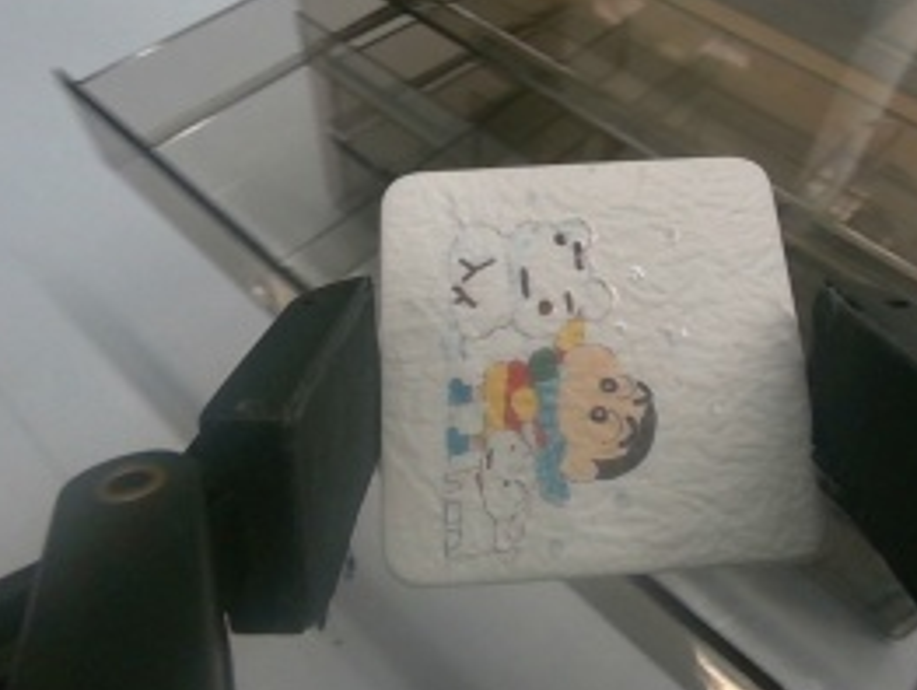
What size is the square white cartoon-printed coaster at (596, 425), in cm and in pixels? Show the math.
Real size ~ 4.8 cm
Edge pixels: (387, 381), (800, 358)
Size in pixels = sqrt((800 - 387)**2 + (381 - 358)**2) = 414 px
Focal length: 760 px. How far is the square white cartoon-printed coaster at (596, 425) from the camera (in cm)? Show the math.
Depth = focal length * real size / size in pixels = 760 * 4.8 / 414 = 8.8 cm
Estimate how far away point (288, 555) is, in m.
0.067
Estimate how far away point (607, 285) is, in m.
0.091
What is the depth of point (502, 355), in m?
0.089
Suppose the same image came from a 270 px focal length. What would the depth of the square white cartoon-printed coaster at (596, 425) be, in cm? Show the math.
Depth = focal length * real size / size in pixels = 270 * 4.8 / 414 = 3.1 cm
